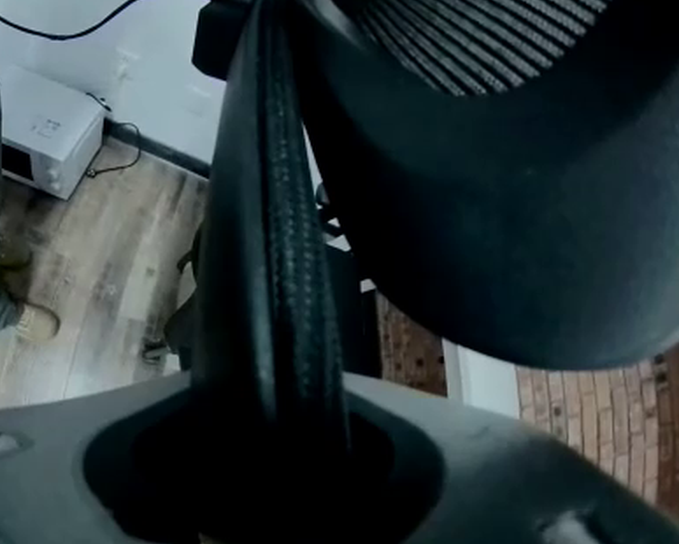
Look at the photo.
The spot at pixel x=199, y=72 or the spot at pixel x=174, y=53: which one is nearer the camera?
=> The spot at pixel x=174, y=53.
I need to know: is the spot at pixel x=155, y=102 over 12 inches from the camera?
=> Yep.
How much more depth does the spot at pixel x=148, y=213 have than the spot at pixel x=185, y=57, in inches? Roughly is fine.
=> ~11 inches.
I'd like the distance from the camera to the spot at pixel x=378, y=374. Report lengths in inches. Roughly is fine.
=> ~63 inches.
Between the spot at pixel x=174, y=53 and the spot at pixel x=378, y=374, how far is it, in inches? Roughly is fine.
=> ~72 inches.
Give the depth of the spot at pixel x=181, y=6 relative to the camera. Report lengths in inches. Roughly is fine.
=> ~18 inches.
